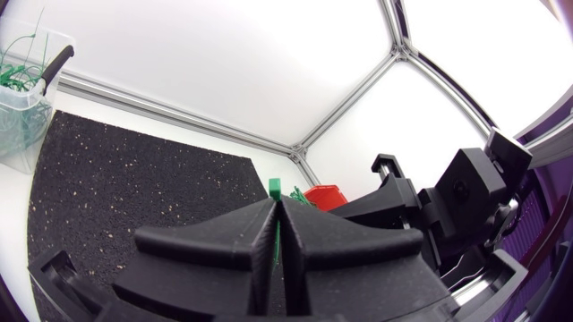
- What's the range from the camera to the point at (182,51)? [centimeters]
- 42.8 centimeters.
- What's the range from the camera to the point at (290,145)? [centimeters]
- 98.0 centimeters.
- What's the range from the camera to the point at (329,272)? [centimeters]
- 3.6 centimeters.
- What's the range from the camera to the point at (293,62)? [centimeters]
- 61.9 centimeters.
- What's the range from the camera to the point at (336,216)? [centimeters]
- 6.5 centimeters.
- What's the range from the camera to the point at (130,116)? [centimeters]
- 41.1 centimeters.
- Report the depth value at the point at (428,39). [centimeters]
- 53.7 centimeters.
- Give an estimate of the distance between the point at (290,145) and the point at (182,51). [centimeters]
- 67.0 centimeters.
